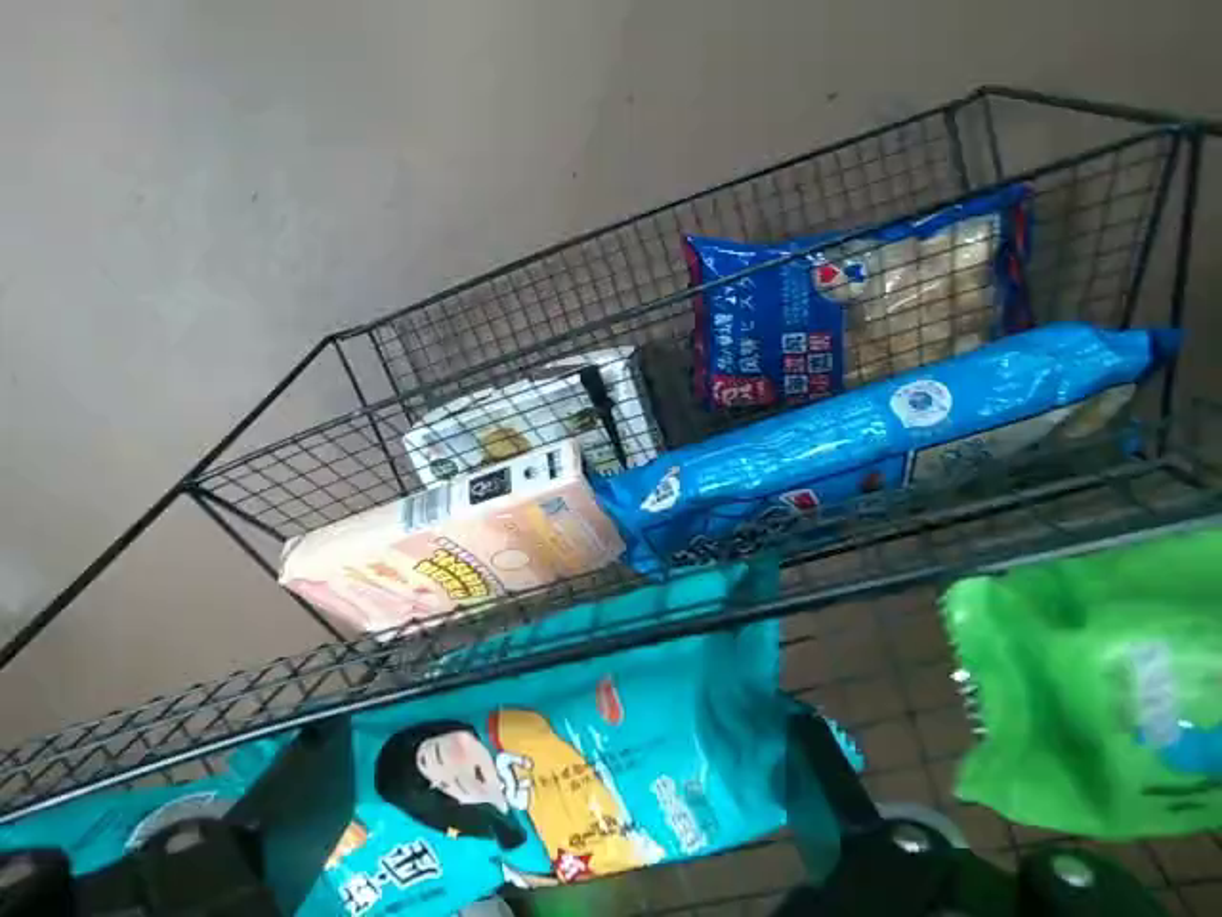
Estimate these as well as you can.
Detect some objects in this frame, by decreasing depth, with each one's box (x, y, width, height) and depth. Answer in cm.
1. white green package: [403, 348, 258, 137]; 46.5 cm
2. blue snack bag: [684, 237, 160, 172]; 43.1 cm
3. black wire basket: [0, 88, 1222, 825]; 43.1 cm
4. blue cookie package: [685, 185, 346, 224]; 42.5 cm
5. blue cookie package: [592, 323, 586, 252]; 30.3 cm
6. teal snack bag: [0, 776, 244, 99]; 18.2 cm
7. blue cookie package: [0, 556, 810, 361]; 13.8 cm
8. green snack bag: [943, 529, 279, 312]; 11.7 cm

